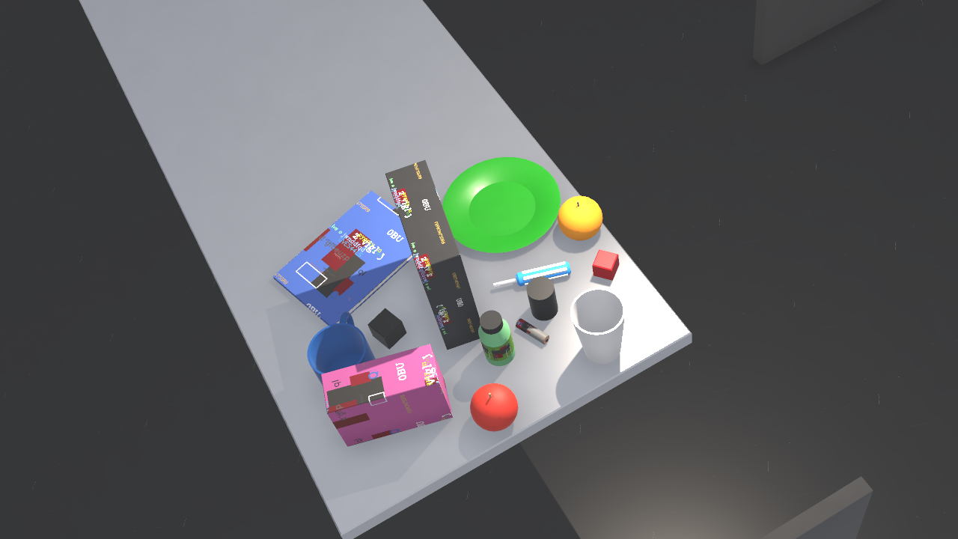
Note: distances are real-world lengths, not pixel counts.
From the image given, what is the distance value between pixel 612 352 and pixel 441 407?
24.1 cm

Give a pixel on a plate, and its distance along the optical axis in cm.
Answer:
(501, 204), 166.4 cm

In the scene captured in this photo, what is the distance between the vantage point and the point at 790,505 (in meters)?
2.248

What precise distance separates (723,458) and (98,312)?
161.6 cm

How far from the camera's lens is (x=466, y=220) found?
165.5cm

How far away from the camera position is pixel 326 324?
62.93 inches

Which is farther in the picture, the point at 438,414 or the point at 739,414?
the point at 739,414

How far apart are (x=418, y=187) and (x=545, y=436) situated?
111.4 cm

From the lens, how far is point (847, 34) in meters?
2.936

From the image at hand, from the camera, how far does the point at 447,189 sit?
170.4 cm

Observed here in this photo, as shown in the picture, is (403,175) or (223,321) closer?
(403,175)

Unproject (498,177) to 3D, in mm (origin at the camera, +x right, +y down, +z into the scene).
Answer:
(30, -143, 1691)

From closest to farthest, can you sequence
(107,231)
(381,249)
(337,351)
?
(337,351)
(381,249)
(107,231)

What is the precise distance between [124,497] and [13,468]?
1.026 ft

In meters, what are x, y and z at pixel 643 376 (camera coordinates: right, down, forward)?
(0.373, 0.244, 2.465)

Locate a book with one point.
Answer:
(348, 260)

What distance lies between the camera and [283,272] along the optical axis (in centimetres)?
165.2

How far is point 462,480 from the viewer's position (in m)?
2.395

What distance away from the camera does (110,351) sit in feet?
9.000
